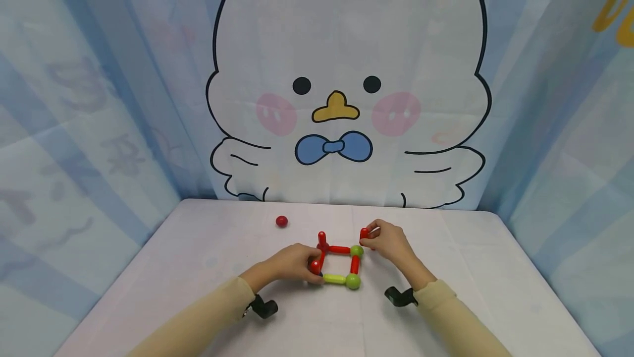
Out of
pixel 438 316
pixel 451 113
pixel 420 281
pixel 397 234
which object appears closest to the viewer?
pixel 438 316

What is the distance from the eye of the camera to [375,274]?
56.9 cm

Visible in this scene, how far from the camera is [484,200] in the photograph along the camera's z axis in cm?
74.8

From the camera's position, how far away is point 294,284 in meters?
0.562

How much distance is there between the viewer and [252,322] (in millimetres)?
487

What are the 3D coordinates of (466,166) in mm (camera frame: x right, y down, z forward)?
(403, -41, 637)

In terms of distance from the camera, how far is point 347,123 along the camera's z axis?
629 mm

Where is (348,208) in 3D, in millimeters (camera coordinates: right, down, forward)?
(105, 97, 752)

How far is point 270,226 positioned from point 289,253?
0.684 ft

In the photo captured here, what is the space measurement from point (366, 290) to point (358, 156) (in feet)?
1.219

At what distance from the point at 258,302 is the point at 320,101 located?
493mm

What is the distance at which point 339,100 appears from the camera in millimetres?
595

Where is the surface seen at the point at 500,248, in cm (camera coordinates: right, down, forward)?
(48.2, 19.4, 62.3)

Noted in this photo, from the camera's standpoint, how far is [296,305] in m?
0.512

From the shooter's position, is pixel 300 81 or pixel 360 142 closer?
pixel 300 81

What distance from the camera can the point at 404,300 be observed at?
44.3 cm

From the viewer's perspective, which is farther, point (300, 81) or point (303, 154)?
point (303, 154)

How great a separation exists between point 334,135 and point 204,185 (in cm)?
45.4

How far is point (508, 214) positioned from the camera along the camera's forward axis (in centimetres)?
70.2

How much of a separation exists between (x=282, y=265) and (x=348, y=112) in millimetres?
426

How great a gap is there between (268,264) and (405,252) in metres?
0.267

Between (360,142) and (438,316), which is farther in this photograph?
(360,142)

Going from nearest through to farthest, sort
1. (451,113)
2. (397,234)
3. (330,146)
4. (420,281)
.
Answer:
(420,281)
(397,234)
(451,113)
(330,146)
